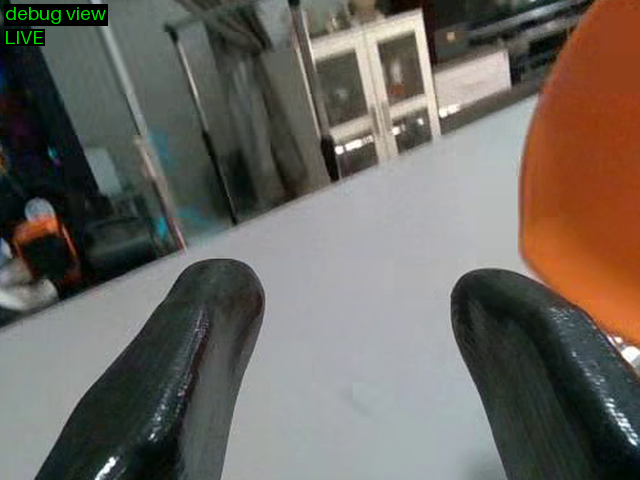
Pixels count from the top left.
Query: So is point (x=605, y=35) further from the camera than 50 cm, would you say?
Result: no
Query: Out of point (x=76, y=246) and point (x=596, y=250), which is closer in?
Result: point (x=596, y=250)
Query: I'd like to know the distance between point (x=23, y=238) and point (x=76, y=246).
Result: roughly 7 cm
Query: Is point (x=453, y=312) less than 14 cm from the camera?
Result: yes
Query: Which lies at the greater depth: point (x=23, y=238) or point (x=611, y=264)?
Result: point (x=23, y=238)
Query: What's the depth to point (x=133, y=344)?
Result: roughly 7 cm
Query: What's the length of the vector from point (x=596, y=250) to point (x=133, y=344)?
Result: roughly 23 cm
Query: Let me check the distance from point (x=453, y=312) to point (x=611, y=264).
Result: roughly 17 cm
